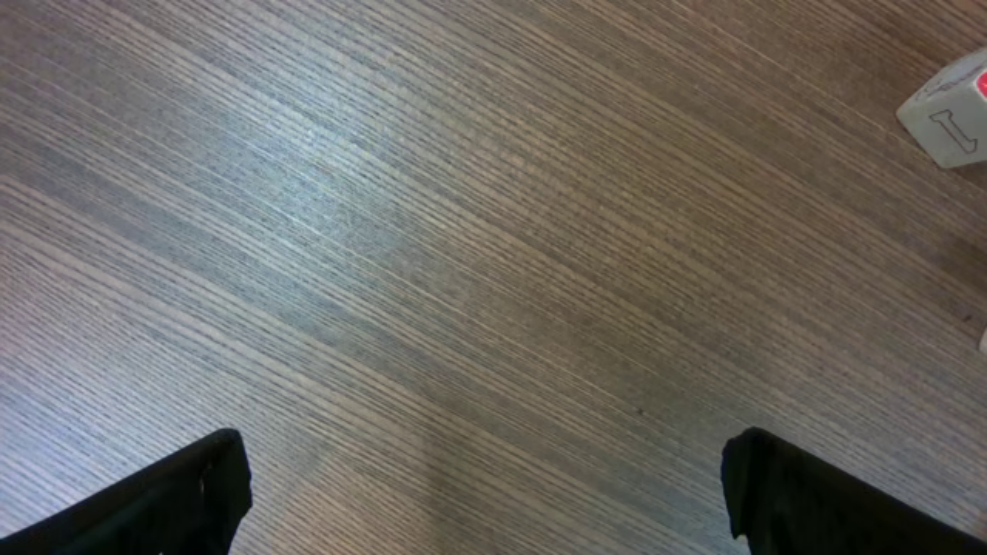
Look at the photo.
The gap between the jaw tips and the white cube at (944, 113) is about 202 millimeters.
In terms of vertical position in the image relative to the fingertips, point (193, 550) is further down.
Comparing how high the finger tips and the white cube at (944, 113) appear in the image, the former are lower.
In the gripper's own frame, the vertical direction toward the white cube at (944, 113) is up.
